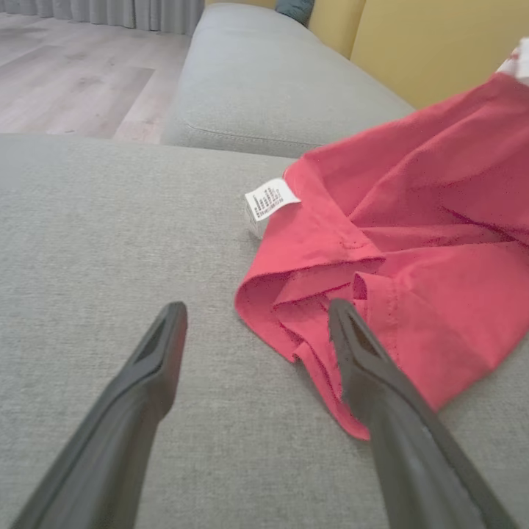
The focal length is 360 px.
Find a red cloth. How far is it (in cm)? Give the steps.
Pixel: (469, 204)
Endpoints: (419, 111), (528, 329)
Size in pixels = sqrt((528 - 419)^2 + (329 - 111)^2) = 244 px
Actual size ≈ 16.7 cm
Distance from the camera = focal length * actual size / size in pixels = 360 * 16.7 / 244 = 24.6 cm
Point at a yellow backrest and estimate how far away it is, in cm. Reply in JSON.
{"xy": [433, 45], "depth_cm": 86.0}
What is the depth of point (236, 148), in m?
0.57
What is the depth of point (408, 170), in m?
0.26
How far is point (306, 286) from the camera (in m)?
0.21
